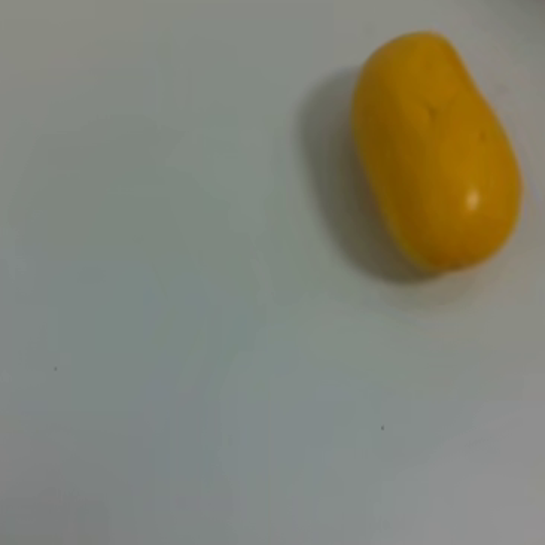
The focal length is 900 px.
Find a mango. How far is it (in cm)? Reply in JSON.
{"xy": [435, 151], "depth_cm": 35.9}
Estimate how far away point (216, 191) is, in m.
0.414
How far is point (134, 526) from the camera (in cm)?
33.8
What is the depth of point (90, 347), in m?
0.373
